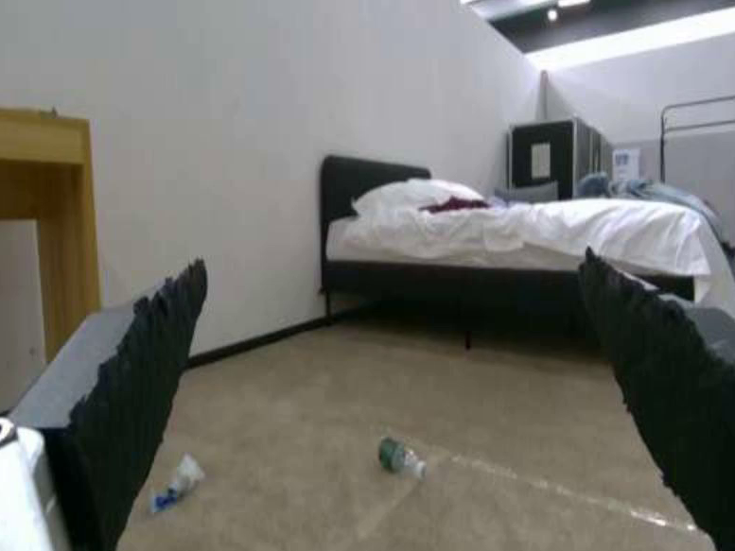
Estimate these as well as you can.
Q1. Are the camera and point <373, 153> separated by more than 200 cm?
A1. yes

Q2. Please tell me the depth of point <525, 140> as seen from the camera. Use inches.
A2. 218.0 in

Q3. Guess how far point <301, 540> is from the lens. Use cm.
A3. 103.7 cm

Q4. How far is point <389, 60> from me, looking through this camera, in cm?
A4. 355.6 cm

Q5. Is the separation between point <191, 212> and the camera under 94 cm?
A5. no

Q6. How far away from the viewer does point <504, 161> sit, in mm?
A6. 5592 mm

